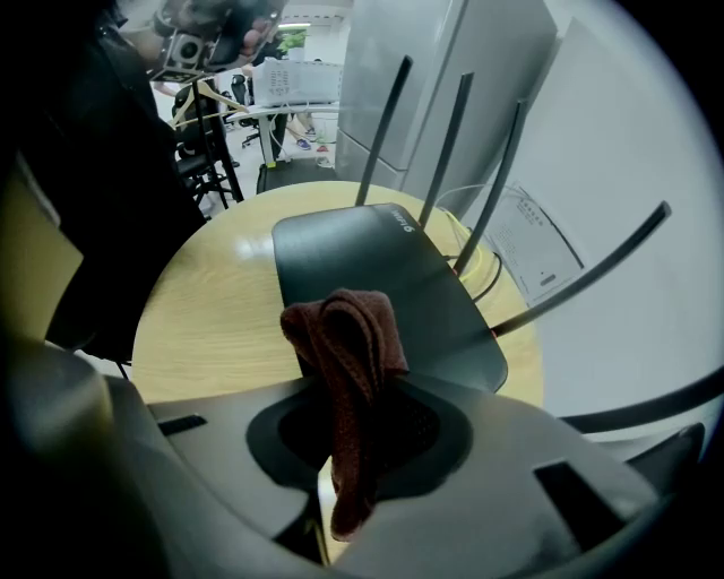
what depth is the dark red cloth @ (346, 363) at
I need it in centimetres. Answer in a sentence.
Its depth is about 8.6 cm.

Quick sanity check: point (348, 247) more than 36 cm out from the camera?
No

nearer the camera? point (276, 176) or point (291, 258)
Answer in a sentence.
Point (291, 258) sits closer.

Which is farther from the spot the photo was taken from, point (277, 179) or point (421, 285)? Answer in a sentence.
Point (277, 179) is deeper.

